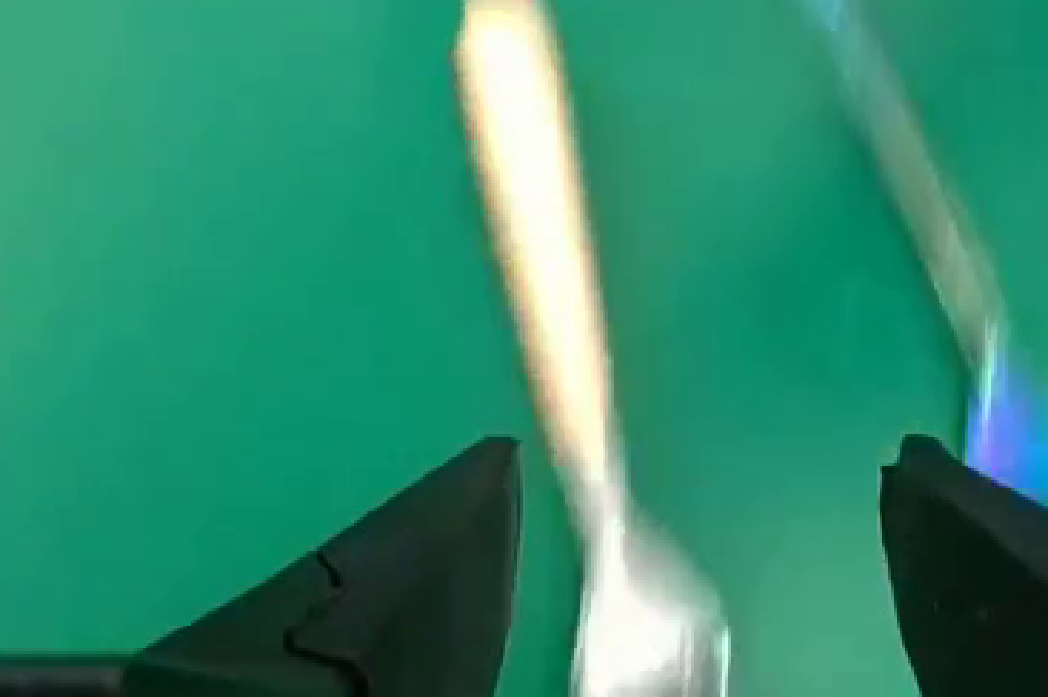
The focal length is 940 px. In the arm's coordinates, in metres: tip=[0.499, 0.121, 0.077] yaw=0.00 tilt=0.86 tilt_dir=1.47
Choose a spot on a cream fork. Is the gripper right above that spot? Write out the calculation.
Cream fork: pixel (549, 289)
Where the gripper would land: (620, 611)
Offset right in the picture ≈ -0.015 m
Offset up in the picture ≈ 0.066 m
Picture right, in the arm's axes = (cos(yaw), sin(yaw)) = (cos(0.00), sin(0.00)) = (1.000, 0.000)
Picture up, in the arm's axes = (-sin(yaw), cos(yaw)) = (0.000, 1.000)
Move = offset right × picture right + offset up × picture up = -0.015 × (1.000, 0.000) + 0.066 × (0.000, 1.000) = (-0.015, 0.066) m
Goal = tip + move = (0.499, 0.121) + (-0.015, 0.066) = (0.484, 0.187) m
Distance to move = √((-0.015)² + 0.066²) = 0.068 m
Lined up (within 0.02 m)? 0.068 ≥ 0.02, so no
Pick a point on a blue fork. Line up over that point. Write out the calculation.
Blue fork: pixel (918, 178)
Where the gripper would land: (620, 611)
Offset right in the picture ≈ 0.076 m
Offset up in the picture ≈ 0.106 m
Picture right, in the arm's axes = (cos(yaw), sin(yaw)) = (cos(0.00), sin(0.00)) = (1.000, 0.000)
Picture up, in the arm's axes = (-sin(yaw), cos(yaw)) = (0.000, 1.000)
Move = offset right × picture right + offset up × picture up = 0.076 × (1.000, 0.000) + 0.106 × (0.000, 1.000) = (0.076, 0.106) m
Goal = tip + move = (0.499, 0.121) + (0.076, 0.106) = (0.575, 0.227) m
Distance to move = √(0.076² + 0.106²) = 0.130 m
Lined up to begin with (within 0.02 m)? 0.130 ≥ 0.02, so no
